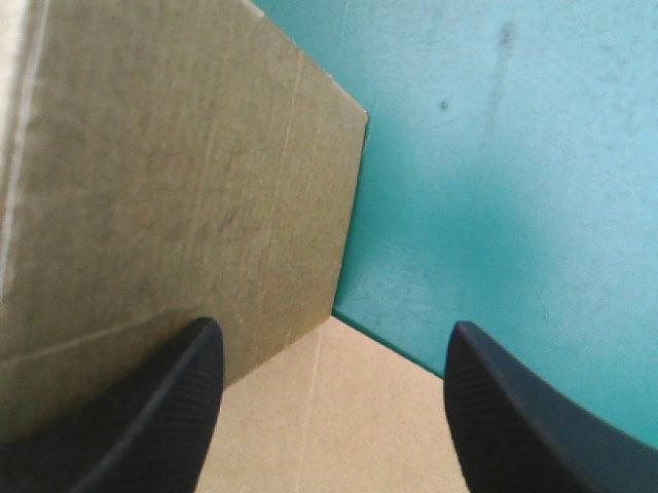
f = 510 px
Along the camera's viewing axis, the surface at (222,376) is 12.2 centimeters out.
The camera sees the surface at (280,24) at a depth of 24.6 centimeters.
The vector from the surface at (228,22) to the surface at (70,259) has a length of 5.9 centimeters.
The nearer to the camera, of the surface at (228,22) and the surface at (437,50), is the surface at (228,22).
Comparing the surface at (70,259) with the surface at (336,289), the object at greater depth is the surface at (336,289).
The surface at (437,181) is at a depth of 23.2 centimeters.
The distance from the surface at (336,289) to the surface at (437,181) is 7.2 centimeters.
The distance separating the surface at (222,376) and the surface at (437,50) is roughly 17.0 centimeters.
